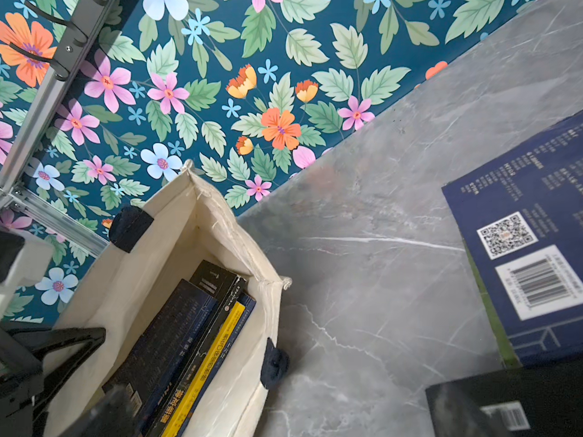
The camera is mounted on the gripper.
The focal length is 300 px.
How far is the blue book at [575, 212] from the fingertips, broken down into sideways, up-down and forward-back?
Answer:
Looks like 16.3 centimetres to the right, 2.2 centimetres up and 9.1 centimetres forward.
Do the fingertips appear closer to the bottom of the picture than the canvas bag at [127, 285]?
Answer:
Yes.
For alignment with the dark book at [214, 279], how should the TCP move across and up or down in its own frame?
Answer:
To line the gripper up with the dark book at [214, 279] in its own frame, it should move 8.4 centimetres to the left and 15.2 centimetres down.
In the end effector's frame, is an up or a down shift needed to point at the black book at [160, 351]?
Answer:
To aim directly at the black book at [160, 351], the end effector must shift, in its own frame, down.
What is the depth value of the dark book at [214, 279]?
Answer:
Roughly 41.0 centimetres.
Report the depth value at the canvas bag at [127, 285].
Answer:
Looks like 30.3 centimetres.
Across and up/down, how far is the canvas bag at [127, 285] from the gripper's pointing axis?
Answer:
The in-plane displacement from the gripper axis to the canvas bag at [127, 285] amounts to 15.0 centimetres to the left and 9.4 centimetres down.
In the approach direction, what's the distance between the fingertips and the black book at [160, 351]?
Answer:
Still 22.1 centimetres.
